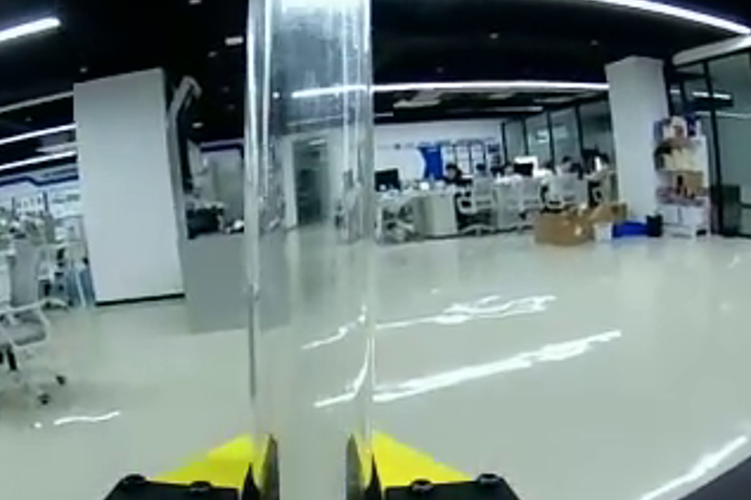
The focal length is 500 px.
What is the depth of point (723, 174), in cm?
446.5
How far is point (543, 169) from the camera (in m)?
5.54
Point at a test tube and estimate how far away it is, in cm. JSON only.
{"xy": [306, 212], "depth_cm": 8.5}
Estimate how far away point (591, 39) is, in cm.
489.2
